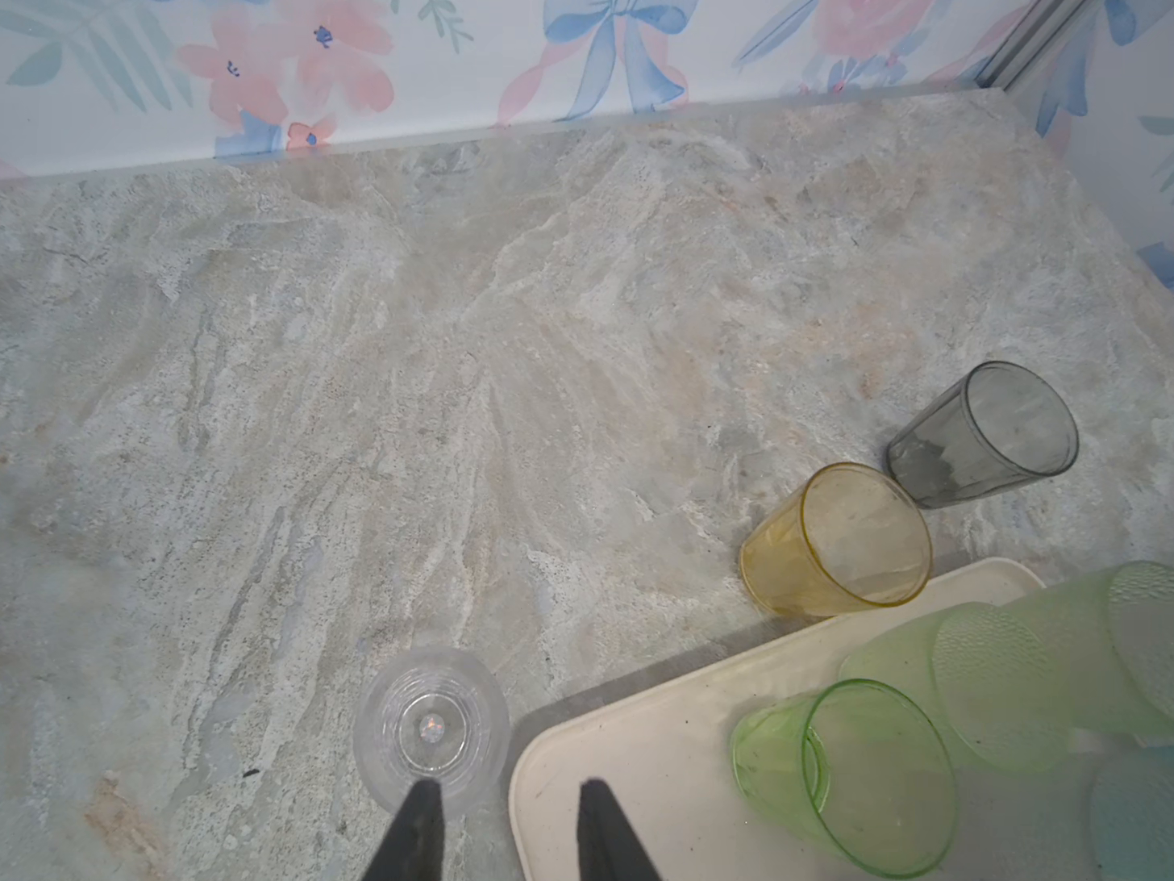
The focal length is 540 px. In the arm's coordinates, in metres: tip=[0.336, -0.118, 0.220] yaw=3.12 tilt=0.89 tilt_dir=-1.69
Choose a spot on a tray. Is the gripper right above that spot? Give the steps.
Tray: pixel (746, 878)
Spot straight below the gripper: (461, 774)
Gap right in the image ≈ 0.150 m
Gap up in the image ≈ -0.048 m
Image right, in the arm's axes = (cos(yaw), sin(yaw)) = (cos(3.12), sin(3.12)) = (-1.000, 0.022)
Image up, in the arm's axes = (-sin(yaw), cos(yaw)) = (-0.022, -1.000)
Move = gap right × image right + gap up × image up = 0.150 × (-1.000, 0.022) + (-0.048) × (-0.022, -1.000) = (-0.149, 0.051) m
Goal = tip + move = (0.336, -0.118) + (-0.149, 0.051) = (0.187, -0.067) m
Length of the move = √((-0.149)² + 0.051²) = 0.157 m
Lined up (within 0.02 m)? 0.157 ≥ 0.02, so no
